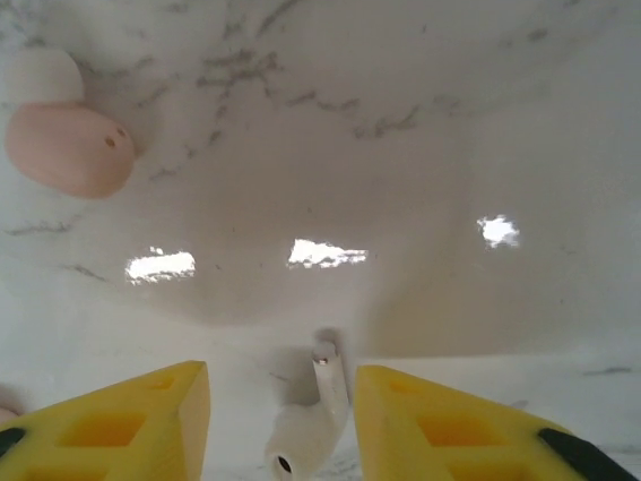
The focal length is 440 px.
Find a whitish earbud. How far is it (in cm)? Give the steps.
Location: (306, 432)
Edge pixels: (290, 405), (342, 431)
Span in the image = √((342 − 290)² + (431 − 405)²) = 58 px
Actual span ≈ 1.4 cm
Depth = focal length × actual span ÷ span in the image = 440 × 1.4 ÷ 58 = 10.6 cm
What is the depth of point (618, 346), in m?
0.089
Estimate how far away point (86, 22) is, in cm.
7.4
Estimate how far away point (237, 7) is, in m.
0.070
